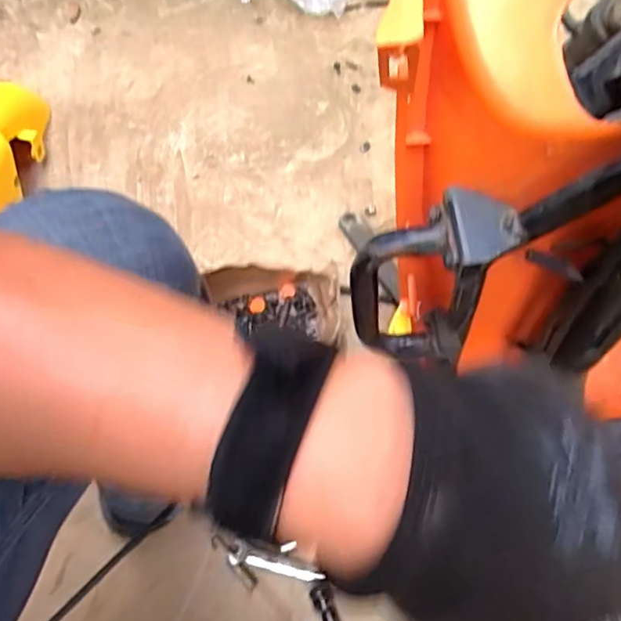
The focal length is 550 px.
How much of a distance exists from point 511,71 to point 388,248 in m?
0.121

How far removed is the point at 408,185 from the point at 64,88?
742 millimetres

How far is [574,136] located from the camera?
0.898 ft

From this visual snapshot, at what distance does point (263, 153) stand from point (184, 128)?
0.133m

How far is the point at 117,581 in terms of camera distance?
0.641 metres

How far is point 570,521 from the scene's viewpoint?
0.164m

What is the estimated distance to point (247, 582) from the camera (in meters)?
0.637

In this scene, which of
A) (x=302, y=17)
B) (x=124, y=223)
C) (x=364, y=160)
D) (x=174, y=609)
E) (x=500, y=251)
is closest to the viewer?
(x=124, y=223)

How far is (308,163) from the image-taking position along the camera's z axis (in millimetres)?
838

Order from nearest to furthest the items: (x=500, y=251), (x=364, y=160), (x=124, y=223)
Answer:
1. (x=124, y=223)
2. (x=500, y=251)
3. (x=364, y=160)

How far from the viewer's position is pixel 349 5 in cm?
91.7

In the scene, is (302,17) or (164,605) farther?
(302,17)

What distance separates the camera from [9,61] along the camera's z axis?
0.905 m

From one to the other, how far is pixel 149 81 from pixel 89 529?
652 millimetres

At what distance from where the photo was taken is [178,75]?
35.18 inches

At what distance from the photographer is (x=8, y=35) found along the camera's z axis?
3.035ft

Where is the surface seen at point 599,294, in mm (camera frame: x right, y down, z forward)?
(182, -11, 340)

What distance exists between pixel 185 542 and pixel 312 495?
55.7 centimetres

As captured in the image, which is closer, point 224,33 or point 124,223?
point 124,223

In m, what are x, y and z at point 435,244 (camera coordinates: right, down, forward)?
(0.074, -0.040, 0.318)

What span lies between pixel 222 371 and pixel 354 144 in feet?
2.442

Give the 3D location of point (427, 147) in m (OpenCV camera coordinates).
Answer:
(0.080, -0.110, 0.354)
